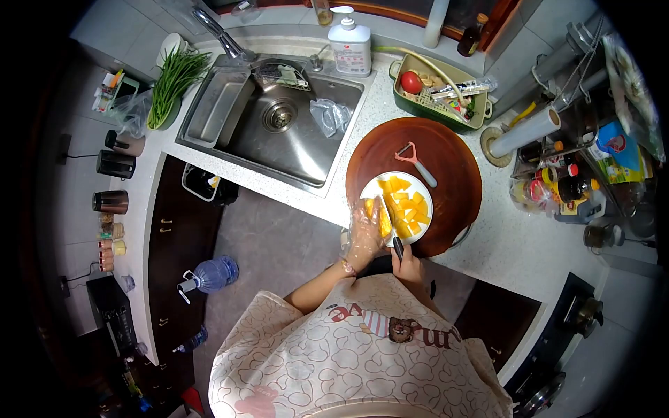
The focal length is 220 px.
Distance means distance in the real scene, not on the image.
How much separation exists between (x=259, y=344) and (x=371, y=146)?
0.538 m

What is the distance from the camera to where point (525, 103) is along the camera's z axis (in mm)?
439

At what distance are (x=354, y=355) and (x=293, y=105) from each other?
0.950 m

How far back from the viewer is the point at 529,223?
0.555 meters

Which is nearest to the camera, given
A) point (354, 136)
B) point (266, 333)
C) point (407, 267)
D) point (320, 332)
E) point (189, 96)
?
point (320, 332)

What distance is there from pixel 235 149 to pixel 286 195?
0.475 metres

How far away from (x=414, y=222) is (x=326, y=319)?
388 mm

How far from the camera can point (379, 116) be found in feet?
2.004

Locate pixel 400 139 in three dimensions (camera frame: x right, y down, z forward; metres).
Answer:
(0.156, -0.214, 0.568)

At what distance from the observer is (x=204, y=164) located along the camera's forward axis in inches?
26.53

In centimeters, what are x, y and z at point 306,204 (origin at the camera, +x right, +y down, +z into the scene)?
(-11.6, -3.1, 63.3)

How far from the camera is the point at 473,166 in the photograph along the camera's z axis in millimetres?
548

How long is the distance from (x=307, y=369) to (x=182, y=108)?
1.099 meters

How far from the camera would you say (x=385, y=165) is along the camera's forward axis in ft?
1.885

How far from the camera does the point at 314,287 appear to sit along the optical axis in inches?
17.41

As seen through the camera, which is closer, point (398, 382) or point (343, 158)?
point (398, 382)

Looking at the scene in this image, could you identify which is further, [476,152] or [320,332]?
[476,152]

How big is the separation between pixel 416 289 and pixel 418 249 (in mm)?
151

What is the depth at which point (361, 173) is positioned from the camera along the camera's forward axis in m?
0.581

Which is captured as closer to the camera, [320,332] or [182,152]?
[320,332]

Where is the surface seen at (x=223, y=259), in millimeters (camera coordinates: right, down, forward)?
(-920, 338, 1411)

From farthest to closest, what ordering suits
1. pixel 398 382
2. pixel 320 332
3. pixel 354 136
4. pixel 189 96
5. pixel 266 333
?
pixel 189 96 → pixel 354 136 → pixel 266 333 → pixel 320 332 → pixel 398 382

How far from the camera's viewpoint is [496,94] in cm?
50.9
